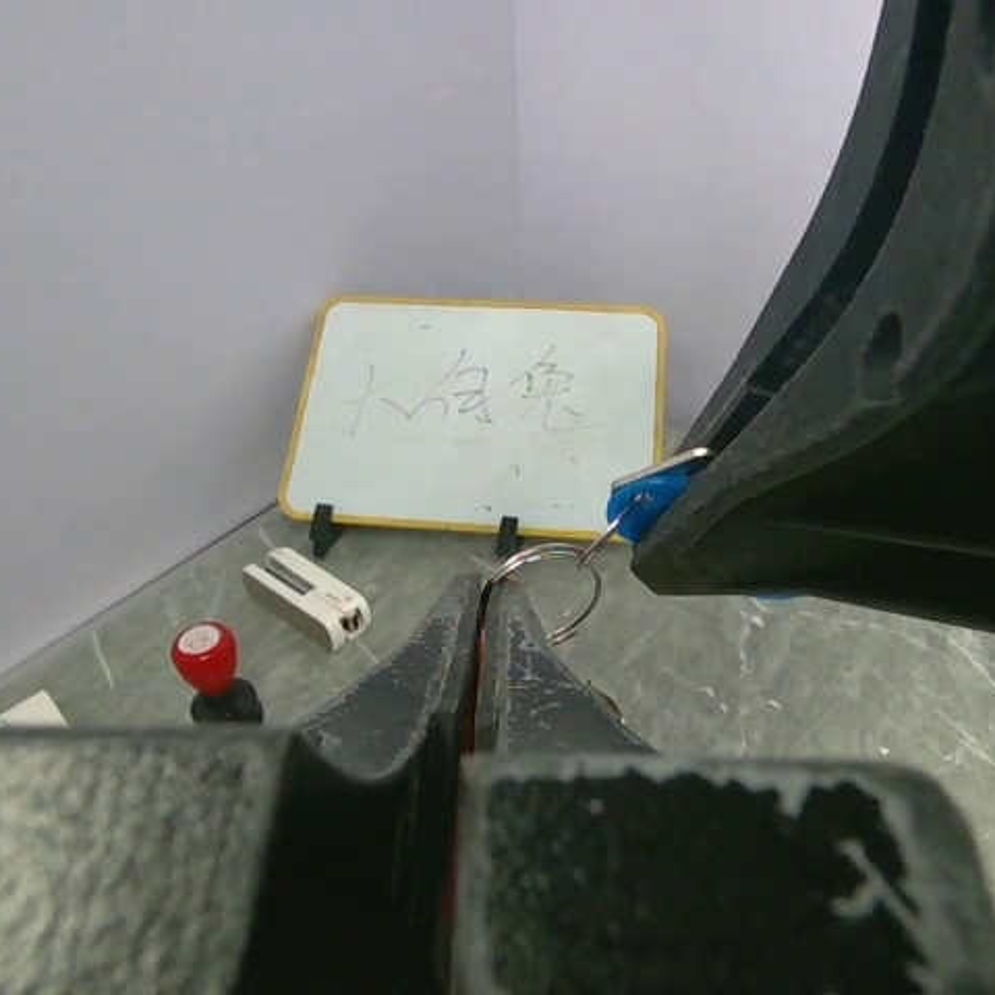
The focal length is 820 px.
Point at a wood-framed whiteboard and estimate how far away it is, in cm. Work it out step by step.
Pixel: (457, 415)
Opposite edges: (298, 403), (660, 426)
Apparent size = √((660 - 298)² + (426 - 403)²) = 363 px
Actual size ≈ 29.9 cm
Depth = focal length × actual size / apparent size = 820 × 29.9 / 363 = 67.5 cm
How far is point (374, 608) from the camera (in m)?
0.591
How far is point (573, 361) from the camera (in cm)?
67.5
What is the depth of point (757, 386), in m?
0.111
